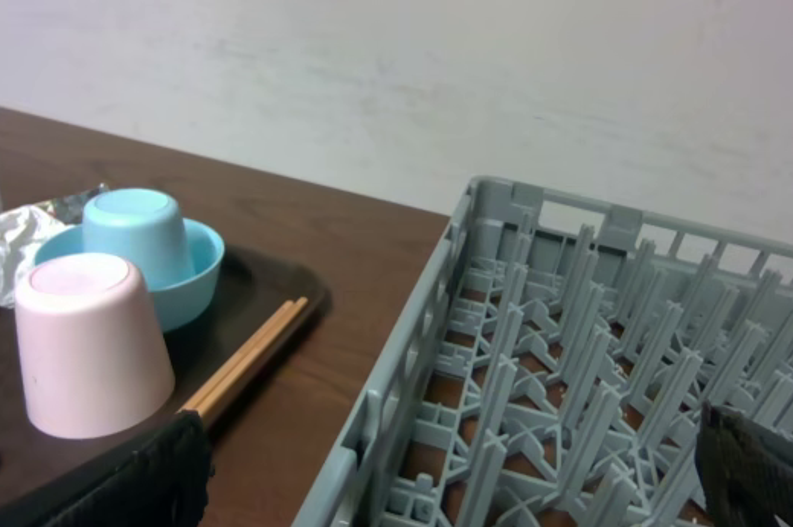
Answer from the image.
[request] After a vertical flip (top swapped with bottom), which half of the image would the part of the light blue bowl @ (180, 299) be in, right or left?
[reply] left
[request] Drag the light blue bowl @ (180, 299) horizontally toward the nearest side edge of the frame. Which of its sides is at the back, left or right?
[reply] right
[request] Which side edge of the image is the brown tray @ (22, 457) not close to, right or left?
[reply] right
